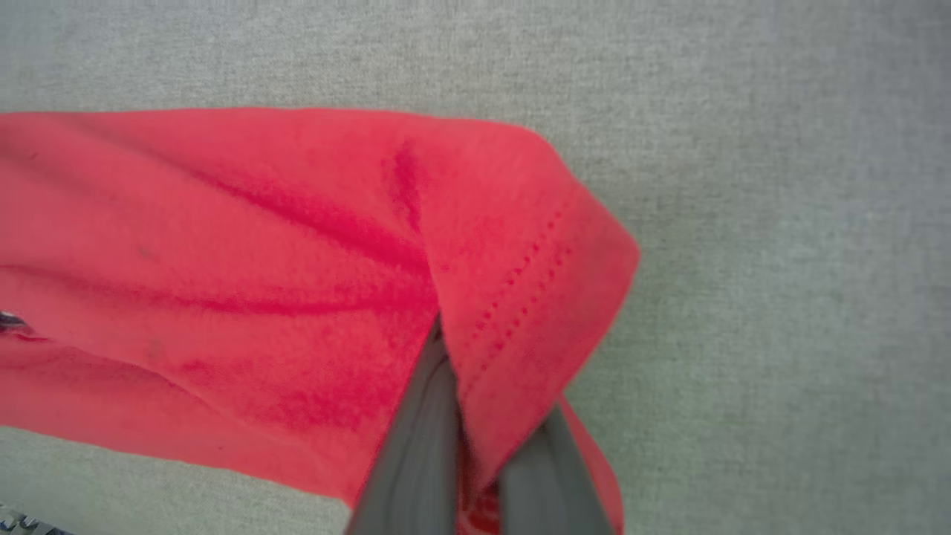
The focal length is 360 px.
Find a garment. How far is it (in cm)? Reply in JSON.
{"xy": [261, 261], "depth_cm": 12.7}
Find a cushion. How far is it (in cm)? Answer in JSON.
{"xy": [781, 222], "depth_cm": 10.9}
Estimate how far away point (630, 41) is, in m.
0.116
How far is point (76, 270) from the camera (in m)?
0.140
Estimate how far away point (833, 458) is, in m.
0.105
